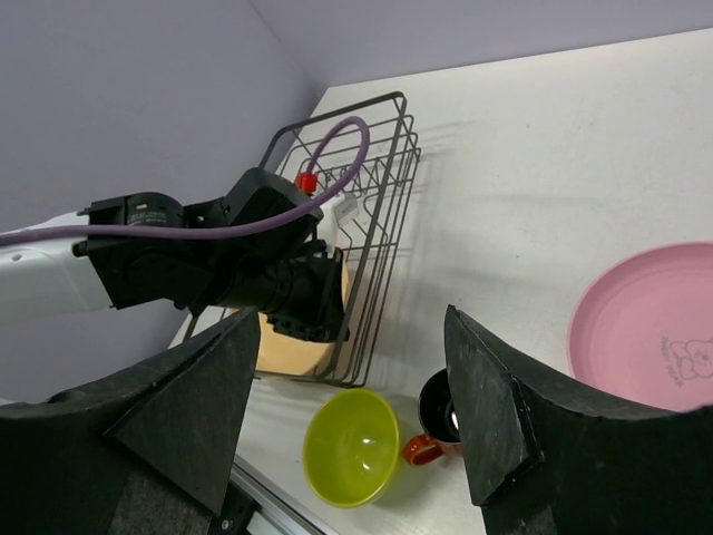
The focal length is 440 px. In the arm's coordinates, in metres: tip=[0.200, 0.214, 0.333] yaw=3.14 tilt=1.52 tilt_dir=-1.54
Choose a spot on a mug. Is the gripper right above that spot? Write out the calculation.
Mug: pixel (439, 440)
Going straight down, the gripper lands at: (563, 480)
Error right in the image ~ -0.084 m
Error up in the image ~ 0.031 m
Image right, in the arm's axes = (cos(yaw), sin(yaw)) = (cos(3.14), sin(3.14)) = (-1.000, 0.002)
Image up, in the arm's axes = (-sin(yaw), cos(yaw)) = (-0.002, -1.000)
Move = error right * image right + error up * image up = -0.084 * (-1.000, 0.002) + 0.031 * (-0.002, -1.000) = (0.084, -0.031) m
Target = tip + move = (0.200, 0.214) + (0.084, -0.031) = (0.284, 0.183) m
Distance to move = sqrt(0.084**2 + (-0.031)**2) = 0.090 m
Lined up (within 0.02 m)? 0.090 >= 0.02, so no
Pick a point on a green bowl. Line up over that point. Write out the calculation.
Green bowl: pixel (350, 454)
Going straight down, the gripper lands at: (563, 480)
Error right in the image ~ -0.201 m
Error up in the image ~ 0.041 m
Image right, in the arm's axes = (cos(yaw), sin(yaw)) = (cos(3.14), sin(3.14)) = (-1.000, 0.002)
Image up, in the arm's axes = (-sin(yaw), cos(yaw)) = (-0.002, -1.000)
Move = error right * image right + error up * image up = -0.201 * (-1.000, 0.002) + 0.041 * (-0.002, -1.000) = (0.201, -0.041) m
Target = tip + move = (0.200, 0.214) + (0.201, -0.041) = (0.401, 0.173) m
Distance to move = sqrt(0.201**2 + (-0.041)**2) = 0.205 m
Lined up before the move (within 0.02 m)? 0.205 >= 0.02, so no
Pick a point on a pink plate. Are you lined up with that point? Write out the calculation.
Pink plate: pixel (640, 346)
Going straight down, the gripper lands at: (563, 480)
Error right in the image ~ 0.092 m
Error up in the image ~ 0.101 m
Image right, in the arm's axes = (cos(yaw), sin(yaw)) = (cos(3.14), sin(3.14)) = (-1.000, 0.002)
Image up, in the arm's axes = (-sin(yaw), cos(yaw)) = (-0.002, -1.000)
Move = error right * image right + error up * image up = 0.092 * (-1.000, 0.002) + 0.101 * (-0.002, -1.000) = (-0.092, -0.101) m
Target = tip + move = (0.200, 0.214) + (-0.092, -0.101) = (0.108, 0.113) m
Distance to move = sqrt((-0.092)**2 + (-0.101)**2) = 0.137 m
Lined up (within 0.02 m)? 0.137 >= 0.02, so no
